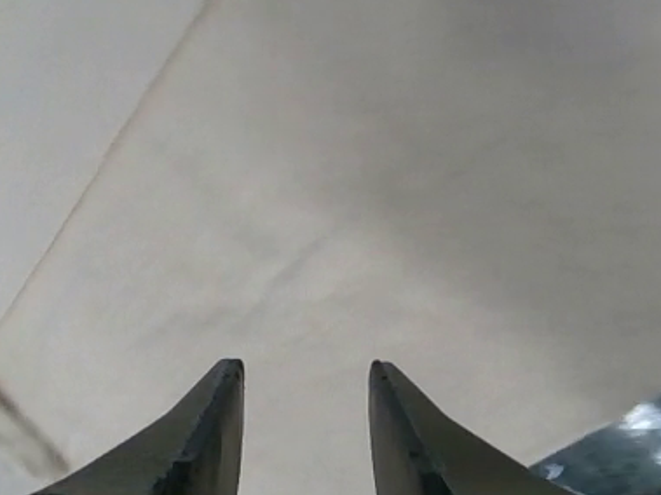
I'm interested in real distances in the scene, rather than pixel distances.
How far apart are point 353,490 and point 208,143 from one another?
163 mm

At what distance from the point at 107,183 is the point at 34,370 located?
0.135 metres

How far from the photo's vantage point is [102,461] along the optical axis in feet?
0.295

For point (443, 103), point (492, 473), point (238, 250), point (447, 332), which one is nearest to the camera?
point (492, 473)

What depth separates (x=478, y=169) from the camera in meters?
0.227

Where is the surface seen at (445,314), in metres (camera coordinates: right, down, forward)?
(0.042, 0.025, 0.250)

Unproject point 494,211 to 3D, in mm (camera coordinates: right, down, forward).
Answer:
(54, -12, 230)

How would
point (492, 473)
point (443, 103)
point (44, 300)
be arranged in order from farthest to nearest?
point (44, 300) > point (443, 103) > point (492, 473)

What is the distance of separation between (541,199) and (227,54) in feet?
0.399

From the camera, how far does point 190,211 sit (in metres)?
0.282

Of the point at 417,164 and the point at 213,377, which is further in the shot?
the point at 417,164

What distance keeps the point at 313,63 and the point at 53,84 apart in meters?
0.122

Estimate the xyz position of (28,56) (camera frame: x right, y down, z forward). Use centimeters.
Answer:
(-12.8, -8.1, 28.9)

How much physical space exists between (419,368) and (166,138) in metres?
0.135

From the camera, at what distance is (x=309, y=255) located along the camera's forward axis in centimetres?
26.5

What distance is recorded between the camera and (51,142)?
0.300m

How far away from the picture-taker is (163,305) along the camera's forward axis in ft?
1.007

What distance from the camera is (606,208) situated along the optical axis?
21.5 centimetres

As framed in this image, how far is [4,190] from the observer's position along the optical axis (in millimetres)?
323

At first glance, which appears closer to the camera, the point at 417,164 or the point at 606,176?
the point at 606,176

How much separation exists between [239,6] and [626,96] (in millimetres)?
130

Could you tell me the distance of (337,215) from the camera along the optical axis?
255mm

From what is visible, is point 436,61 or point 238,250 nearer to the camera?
point 436,61
